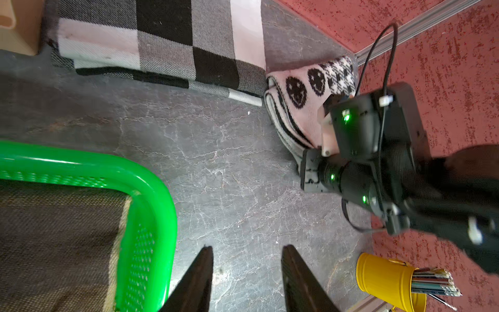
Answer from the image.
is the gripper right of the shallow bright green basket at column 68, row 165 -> yes
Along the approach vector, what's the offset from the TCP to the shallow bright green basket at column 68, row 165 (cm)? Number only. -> 5.6
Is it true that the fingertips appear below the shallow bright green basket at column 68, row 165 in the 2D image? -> yes
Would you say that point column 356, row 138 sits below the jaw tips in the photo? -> no
